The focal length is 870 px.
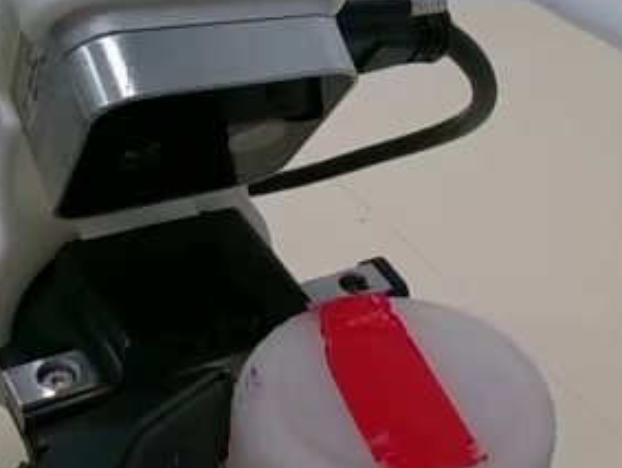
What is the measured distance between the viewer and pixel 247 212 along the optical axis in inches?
7.01

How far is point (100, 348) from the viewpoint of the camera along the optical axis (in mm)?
148

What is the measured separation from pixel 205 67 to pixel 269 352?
1.53 inches

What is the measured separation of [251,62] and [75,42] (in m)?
0.02

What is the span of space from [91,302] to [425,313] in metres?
0.06

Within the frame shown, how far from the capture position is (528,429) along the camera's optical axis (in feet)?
0.34

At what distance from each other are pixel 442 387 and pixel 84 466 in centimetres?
5.0

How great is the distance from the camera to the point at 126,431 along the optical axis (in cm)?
7.9

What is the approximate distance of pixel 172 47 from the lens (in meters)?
0.12

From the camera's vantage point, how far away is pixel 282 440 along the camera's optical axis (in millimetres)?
104

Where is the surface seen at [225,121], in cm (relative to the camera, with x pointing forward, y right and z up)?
(13.3, -1.2, 1.6)

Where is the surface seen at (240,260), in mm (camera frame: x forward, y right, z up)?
(162, -12, -5)

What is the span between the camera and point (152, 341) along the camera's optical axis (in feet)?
0.48

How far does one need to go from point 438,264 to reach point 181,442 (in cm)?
36.9

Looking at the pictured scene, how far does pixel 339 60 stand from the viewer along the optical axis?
131 millimetres

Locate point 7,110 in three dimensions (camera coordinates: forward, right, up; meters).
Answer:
(0.142, -0.046, 0.018)

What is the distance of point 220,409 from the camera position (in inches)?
3.66

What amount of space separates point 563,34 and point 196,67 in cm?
75.7
